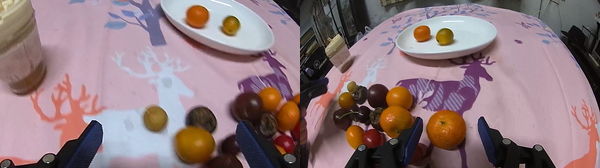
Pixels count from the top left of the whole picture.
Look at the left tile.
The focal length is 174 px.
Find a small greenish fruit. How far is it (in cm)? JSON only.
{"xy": [155, 117], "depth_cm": 16.9}
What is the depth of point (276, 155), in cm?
6.8
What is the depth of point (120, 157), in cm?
15.0
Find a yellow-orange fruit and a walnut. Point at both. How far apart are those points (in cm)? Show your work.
Yellow-orange fruit: at (193, 143), depth ≈ 14.5 cm
Walnut: at (201, 119), depth ≈ 18.0 cm
Difference in the image plane ≈ 1.9 cm
Depth difference = 18.0 - 14.5 = 3.5 cm
Distance = √(difference in the image plane² + depth difference²) = √(1.9² + 3.5²) = 4.0 cm
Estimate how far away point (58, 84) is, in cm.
18.6
